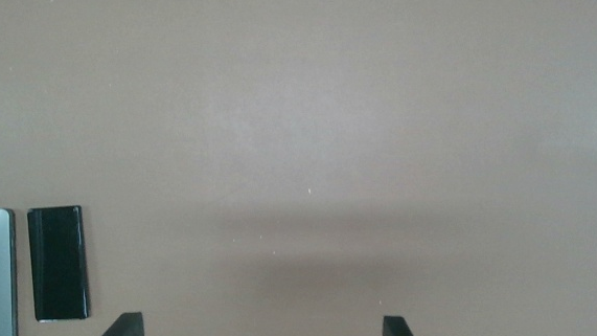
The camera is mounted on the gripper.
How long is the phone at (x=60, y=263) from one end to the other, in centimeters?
around 15.6 cm
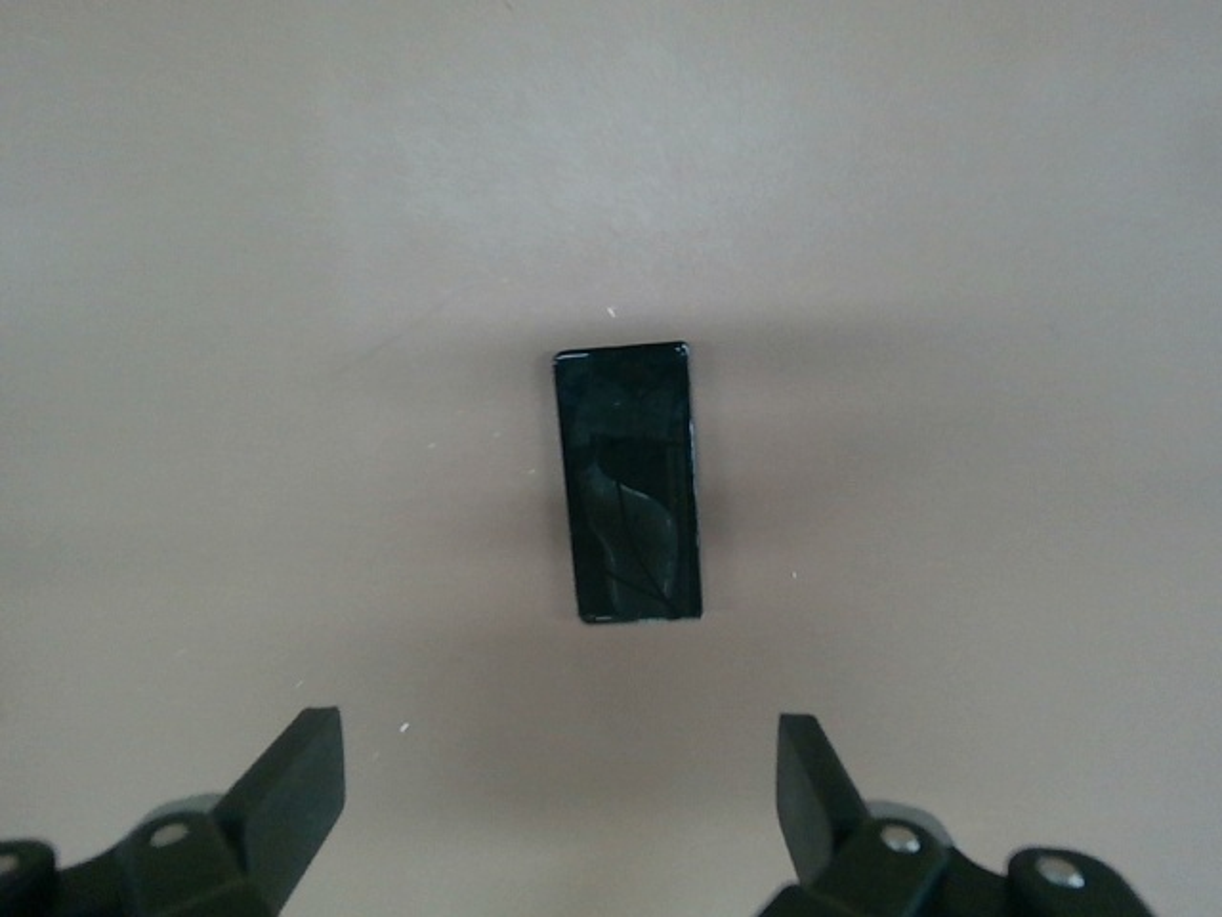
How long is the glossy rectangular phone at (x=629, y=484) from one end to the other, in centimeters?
around 15.7 cm
